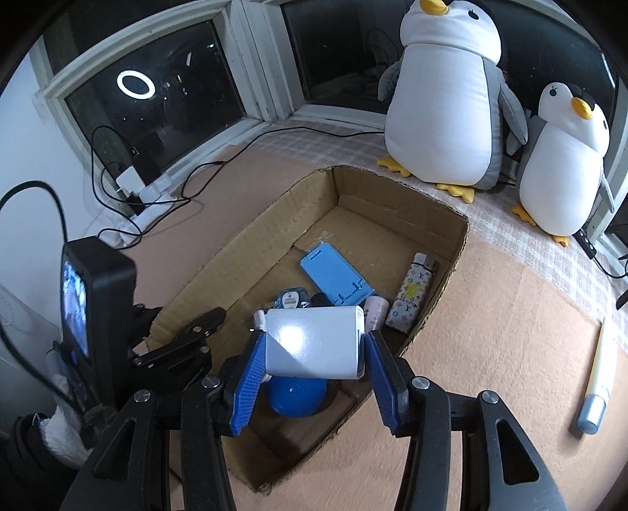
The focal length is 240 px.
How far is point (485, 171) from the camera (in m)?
0.235
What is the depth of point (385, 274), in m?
0.226
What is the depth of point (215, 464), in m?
0.041
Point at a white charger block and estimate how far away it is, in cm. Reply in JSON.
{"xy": [313, 341], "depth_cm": 10.9}
